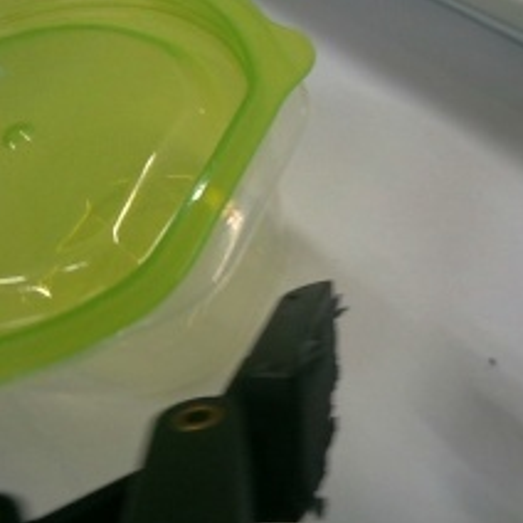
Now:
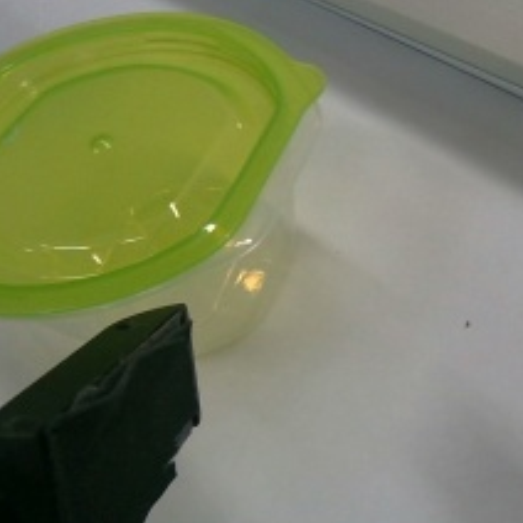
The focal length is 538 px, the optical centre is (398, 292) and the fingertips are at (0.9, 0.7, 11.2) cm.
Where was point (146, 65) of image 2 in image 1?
[76, 25]
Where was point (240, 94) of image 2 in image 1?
[202, 62]
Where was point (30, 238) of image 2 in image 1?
out of view
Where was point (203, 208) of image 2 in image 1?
[163, 212]
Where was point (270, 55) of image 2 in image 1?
[237, 10]
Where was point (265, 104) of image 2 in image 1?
[234, 76]
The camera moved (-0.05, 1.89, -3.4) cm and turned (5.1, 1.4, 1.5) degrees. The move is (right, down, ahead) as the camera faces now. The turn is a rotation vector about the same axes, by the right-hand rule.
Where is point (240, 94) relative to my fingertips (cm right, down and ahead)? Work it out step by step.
In image 1: (202, 62)
Lens distortion: small
Without the rotation = (202, 62) rotated by (-5.1, -1.4, -1.5) degrees = (188, 120)
Disparity in x = 188 - 240 = -52 px
Pixels from centre = 188 - 398 = -210 px
Depth = (focal length * move right - pixels from centre * move ahead) / disparity = (538 * (-0.05) - (-210) * (-3.4)) / (-52) = (-26.9 - 714) / (-52) = -740.9 / (-52) = 14.2 cm
Right of the camera = (x - centre x) * depth / focal length = (240 - 398) * 14.2 / 538 = -4.2 cm
Down from the camera = (y - centre y) * depth / focal length = (94 - 292) * 14.2 / 538 = -5.2 cm
From the fingertips = (right, down, depth) - fingertips = (-4.2, -5.2, 14.2) - (0.9, 0.7, 11.2) = (-5.1, -5.9, 3.0) cm
Between the fingers? no
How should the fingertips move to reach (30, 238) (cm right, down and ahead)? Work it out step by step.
In image 1: out of view, so can't triangulate
Depth ~ 13.3 cm
Right of the camera = (x - centre x) * depth / focal length = (30 - 398) * 13.3 / 538 = -9.1 cm
Down from the camera = (y - centre y) * depth / focal length = (238 - 292) * 13.3 / 538 = -1.3 cm
From the fingertips = (right, down, depth) - fingertips = (-9.1, -1.3, 13.3) - (0.9, 0.7, 11.2) = (-10.0, -2.0, 2.1) cm
Between the fingers? no
